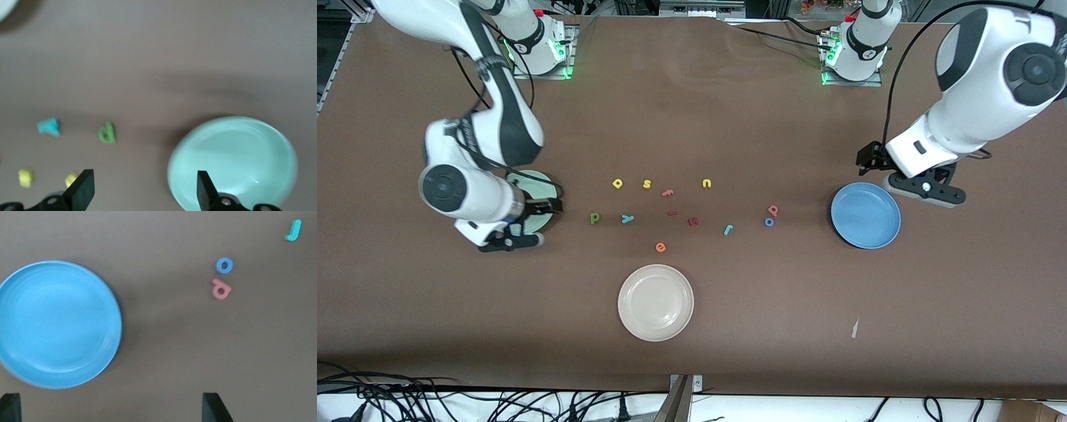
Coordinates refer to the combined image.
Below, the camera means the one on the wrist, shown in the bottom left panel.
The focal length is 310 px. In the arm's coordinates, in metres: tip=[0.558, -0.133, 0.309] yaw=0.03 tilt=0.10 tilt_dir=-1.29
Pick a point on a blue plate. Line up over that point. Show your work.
Blue plate: pixel (54, 324)
Going straight down, the gripper lands at: (119, 285)
Offset right in the picture ≈ -0.103 m
Offset up in the picture ≈ -0.058 m
Picture right, in the arm's axes = (cos(yaw), sin(yaw)) = (cos(0.03), sin(0.03)) = (1.000, 0.030)
Picture up, in the arm's axes = (-sin(yaw), cos(yaw)) = (-0.030, 1.000)
Move = offset right * picture right + offset up * picture up = -0.103 * (1.000, 0.030) + (-0.058) * (-0.030, 1.000) = (-0.101, -0.061) m
Goal = tip + move = (0.558, -0.133) + (-0.101, -0.061) = (0.457, -0.194) m
Length of the move = sqrt((-0.101)^2 + (-0.061)^2) = 0.118 m
Lined up before moving (within 0.02 m)? 0.118 >= 0.02, so no
